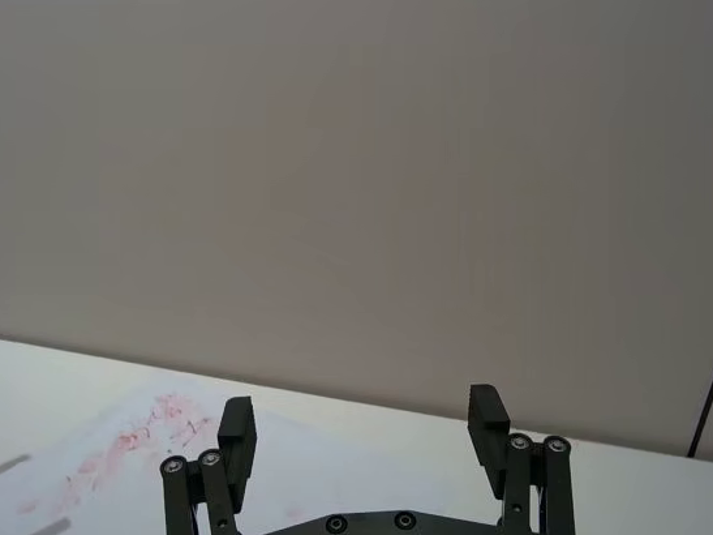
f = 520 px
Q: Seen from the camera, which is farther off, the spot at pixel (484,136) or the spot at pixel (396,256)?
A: the spot at pixel (396,256)
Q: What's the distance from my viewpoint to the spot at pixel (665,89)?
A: 31.0 cm
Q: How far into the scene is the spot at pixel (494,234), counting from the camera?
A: 37.5 cm
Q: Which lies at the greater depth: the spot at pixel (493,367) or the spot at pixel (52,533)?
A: the spot at pixel (493,367)
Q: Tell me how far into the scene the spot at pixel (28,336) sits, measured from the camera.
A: 54.1 cm
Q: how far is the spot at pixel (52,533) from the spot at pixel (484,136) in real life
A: 39.0 cm
